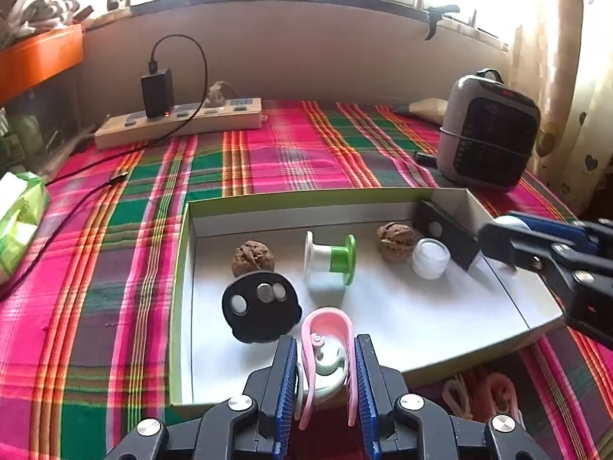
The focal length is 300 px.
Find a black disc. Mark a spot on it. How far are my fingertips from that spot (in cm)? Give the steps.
Where the fingertips would meet: at (321, 345), depth ≈ 13.1 cm
Black disc: at (260, 309), depth ≈ 16.0 cm
Ahead = object depth - fingertip depth = 16.0 - 13.1 = 2.9 cm
Right of the fingertips ≈ -3.3 cm
Down from the fingertips ≈ -1.2 cm
Distance = √(ahead² + right² + down²) = √(2.9² + (-3.3)² + (-1.2)²) = 4.6 cm
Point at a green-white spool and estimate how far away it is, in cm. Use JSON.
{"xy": [329, 260], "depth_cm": 18.8}
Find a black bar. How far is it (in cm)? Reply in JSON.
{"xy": [447, 235], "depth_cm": 22.7}
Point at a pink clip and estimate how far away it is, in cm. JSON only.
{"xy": [326, 326], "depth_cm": 12.1}
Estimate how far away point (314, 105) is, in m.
0.470
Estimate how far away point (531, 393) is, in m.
0.156
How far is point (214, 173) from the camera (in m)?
0.288
